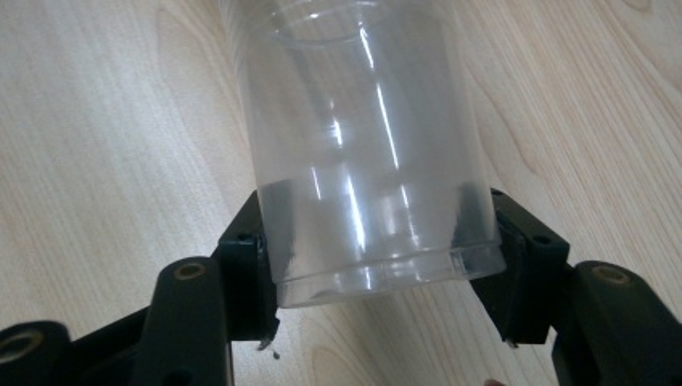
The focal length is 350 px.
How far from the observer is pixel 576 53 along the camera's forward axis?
0.17 metres

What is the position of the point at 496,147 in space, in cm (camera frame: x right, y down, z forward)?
(7.6, -2.2, 16.9)

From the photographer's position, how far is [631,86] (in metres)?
0.17

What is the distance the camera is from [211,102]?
0.16 metres

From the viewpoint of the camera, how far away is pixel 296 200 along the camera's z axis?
0.08 metres

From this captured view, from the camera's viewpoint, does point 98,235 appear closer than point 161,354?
No

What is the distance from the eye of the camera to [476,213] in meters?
0.08

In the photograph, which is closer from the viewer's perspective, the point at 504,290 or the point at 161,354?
the point at 161,354

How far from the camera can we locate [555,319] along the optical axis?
7.3cm

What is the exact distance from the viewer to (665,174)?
174mm

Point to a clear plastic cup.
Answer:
(365,151)

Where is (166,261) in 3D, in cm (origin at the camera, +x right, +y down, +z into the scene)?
(-7.9, 3.1, 15.8)

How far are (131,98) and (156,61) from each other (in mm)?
21

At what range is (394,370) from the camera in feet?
0.53

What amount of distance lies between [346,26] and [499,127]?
0.12 metres

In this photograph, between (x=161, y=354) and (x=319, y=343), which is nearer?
(x=161, y=354)

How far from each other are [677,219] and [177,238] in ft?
0.79

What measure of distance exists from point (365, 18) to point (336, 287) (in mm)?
57
